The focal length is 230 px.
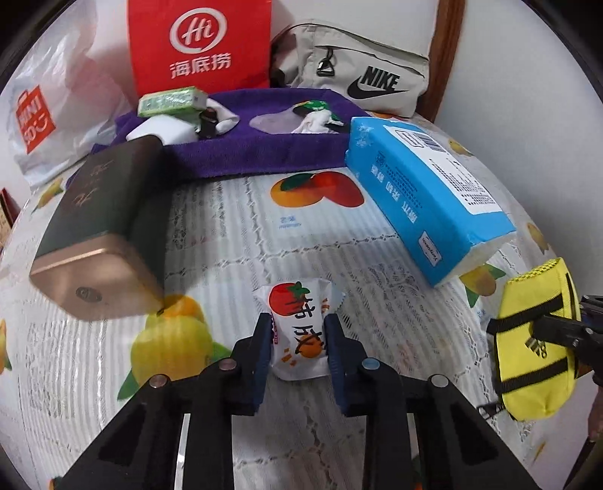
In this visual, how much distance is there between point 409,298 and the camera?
0.469 feet

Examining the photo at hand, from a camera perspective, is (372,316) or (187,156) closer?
(372,316)

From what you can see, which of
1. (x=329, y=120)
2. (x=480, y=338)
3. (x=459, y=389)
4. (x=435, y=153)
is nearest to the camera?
(x=459, y=389)

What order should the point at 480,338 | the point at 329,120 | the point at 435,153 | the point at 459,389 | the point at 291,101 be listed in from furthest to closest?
1. the point at 291,101
2. the point at 329,120
3. the point at 435,153
4. the point at 480,338
5. the point at 459,389

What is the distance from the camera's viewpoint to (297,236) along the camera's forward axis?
0.165 m

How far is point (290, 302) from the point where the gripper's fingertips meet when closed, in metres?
0.015

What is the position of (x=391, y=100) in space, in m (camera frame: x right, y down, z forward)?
(0.185, -0.321, 0.350)

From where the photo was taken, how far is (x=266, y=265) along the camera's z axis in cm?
14.9

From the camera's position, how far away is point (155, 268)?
11.2cm

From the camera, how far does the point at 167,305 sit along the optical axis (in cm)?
12.5

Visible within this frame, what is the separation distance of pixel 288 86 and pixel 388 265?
15.47 inches

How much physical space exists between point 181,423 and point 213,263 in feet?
0.340

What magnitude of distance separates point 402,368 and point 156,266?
0.154 m

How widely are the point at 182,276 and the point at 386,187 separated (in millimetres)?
166

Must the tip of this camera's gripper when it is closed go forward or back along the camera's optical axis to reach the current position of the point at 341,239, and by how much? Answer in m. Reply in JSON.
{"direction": "forward", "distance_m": 0.036}

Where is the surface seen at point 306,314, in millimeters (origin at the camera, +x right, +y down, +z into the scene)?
(4, 28, 119)

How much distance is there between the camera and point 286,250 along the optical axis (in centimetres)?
15.7

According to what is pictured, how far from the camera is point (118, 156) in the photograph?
0.112 metres

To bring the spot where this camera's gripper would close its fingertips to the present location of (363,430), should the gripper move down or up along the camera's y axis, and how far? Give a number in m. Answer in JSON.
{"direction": "down", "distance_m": 0.053}

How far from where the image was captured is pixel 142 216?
0.337ft

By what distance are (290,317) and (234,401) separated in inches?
2.33

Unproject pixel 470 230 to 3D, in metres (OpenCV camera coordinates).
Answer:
(0.101, -0.019, 0.108)

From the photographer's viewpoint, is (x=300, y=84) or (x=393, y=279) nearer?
(x=393, y=279)

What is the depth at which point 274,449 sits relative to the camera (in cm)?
8.6

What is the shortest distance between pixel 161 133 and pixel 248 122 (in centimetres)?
13.5

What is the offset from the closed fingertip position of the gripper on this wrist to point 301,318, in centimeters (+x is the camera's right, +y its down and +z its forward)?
(0.2, -0.5, -1.3)

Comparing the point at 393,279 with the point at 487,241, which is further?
the point at 393,279
